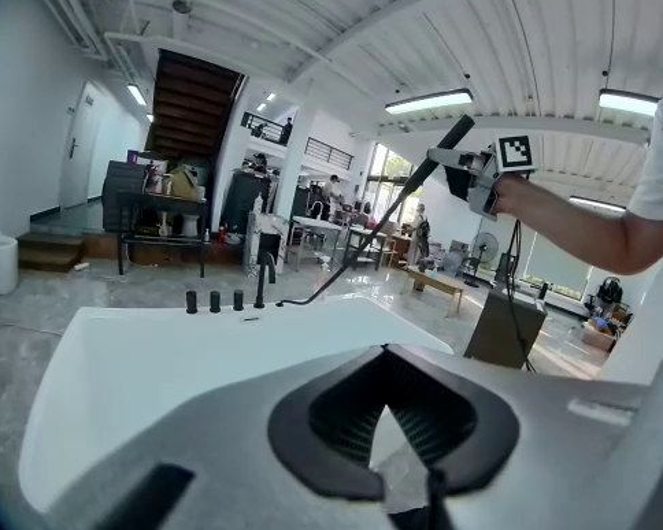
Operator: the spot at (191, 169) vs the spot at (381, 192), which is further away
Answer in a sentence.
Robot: The spot at (381, 192) is farther.
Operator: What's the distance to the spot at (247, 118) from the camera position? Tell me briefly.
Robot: Looks like 704cm.
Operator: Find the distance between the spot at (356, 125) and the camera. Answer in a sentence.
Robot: I'd say 327cm.
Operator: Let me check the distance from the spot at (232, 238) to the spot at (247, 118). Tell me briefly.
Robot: About 698cm, straight-line.
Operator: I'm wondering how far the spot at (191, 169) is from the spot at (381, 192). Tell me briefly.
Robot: Somewhere around 466cm.
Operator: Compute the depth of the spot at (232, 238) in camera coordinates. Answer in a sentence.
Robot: It's about 297cm away.
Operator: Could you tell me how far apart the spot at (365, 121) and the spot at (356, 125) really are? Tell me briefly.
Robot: Looks like 22cm.
